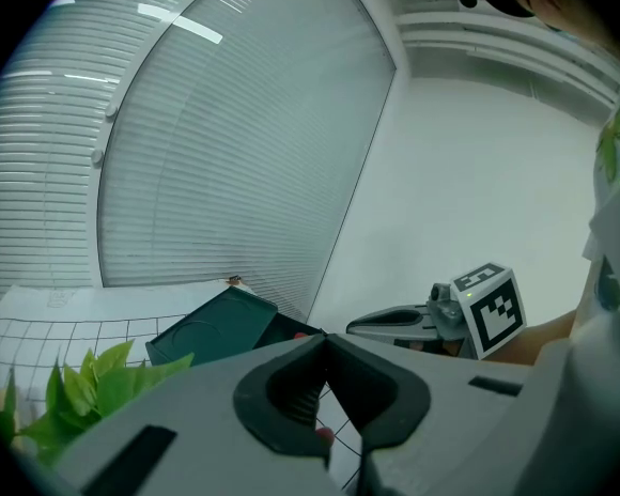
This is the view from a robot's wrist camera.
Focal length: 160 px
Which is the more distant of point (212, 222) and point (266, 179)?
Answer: Point (266, 179)
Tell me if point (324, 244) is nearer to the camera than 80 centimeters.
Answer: No
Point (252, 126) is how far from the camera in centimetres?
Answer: 45.8 centimeters
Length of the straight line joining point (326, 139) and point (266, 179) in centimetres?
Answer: 36.5 centimeters
